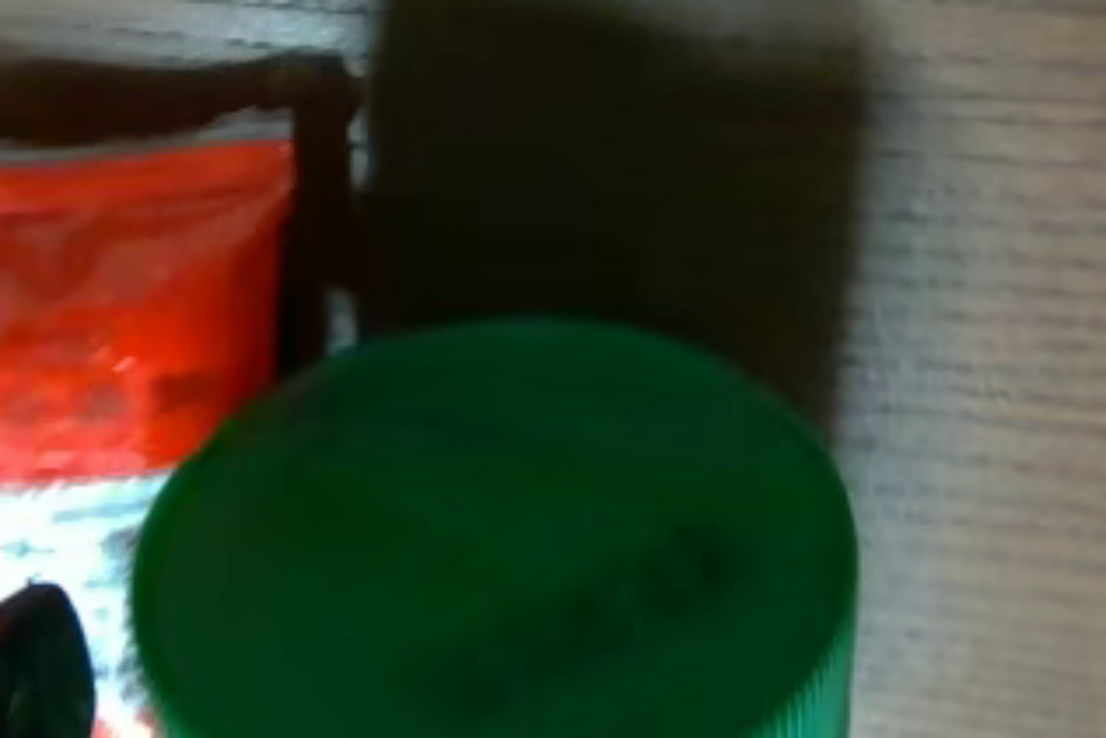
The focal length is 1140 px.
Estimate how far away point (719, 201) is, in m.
0.122
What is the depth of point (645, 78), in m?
0.116
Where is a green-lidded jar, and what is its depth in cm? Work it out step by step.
Position in the image: (495, 571)
Edge pixels: (134, 605), (852, 605)
Size in the image = 852 - 134 = 718 px
True size ≈ 5.8 cm
Depth = focal length · true size / size in the image = 1140 · 5.8 / 718 = 9.2 cm
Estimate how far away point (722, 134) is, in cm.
11.8
